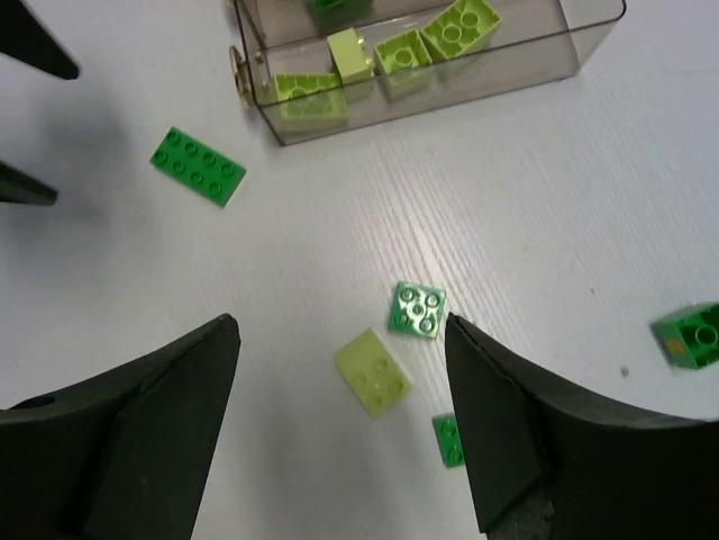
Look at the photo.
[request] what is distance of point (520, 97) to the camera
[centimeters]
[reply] about 31.4 cm
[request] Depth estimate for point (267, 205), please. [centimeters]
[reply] about 31.6 cm
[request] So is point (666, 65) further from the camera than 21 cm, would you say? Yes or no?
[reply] yes
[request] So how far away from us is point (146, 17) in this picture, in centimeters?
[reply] about 34.3 cm
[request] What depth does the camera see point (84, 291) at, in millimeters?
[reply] about 317 mm
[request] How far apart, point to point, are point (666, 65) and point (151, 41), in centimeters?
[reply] about 38.4 cm
